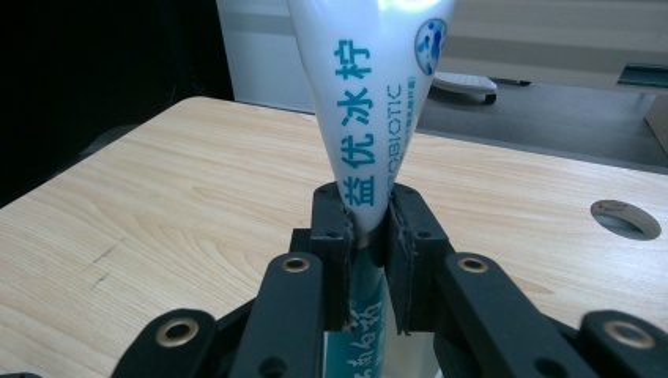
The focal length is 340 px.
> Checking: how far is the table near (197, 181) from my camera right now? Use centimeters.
around 35.9 cm
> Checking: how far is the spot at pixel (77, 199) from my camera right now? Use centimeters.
around 34.5 cm
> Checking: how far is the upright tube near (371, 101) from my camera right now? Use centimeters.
around 7.2 cm
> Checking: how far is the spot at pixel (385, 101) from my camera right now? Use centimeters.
around 7.3 cm
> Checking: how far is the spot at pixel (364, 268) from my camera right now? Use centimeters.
around 9.4 cm
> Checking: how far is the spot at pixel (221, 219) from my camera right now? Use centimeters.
around 31.5 cm
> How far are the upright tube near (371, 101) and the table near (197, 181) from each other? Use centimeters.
around 32.4 cm
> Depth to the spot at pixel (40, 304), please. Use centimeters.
around 25.3 cm
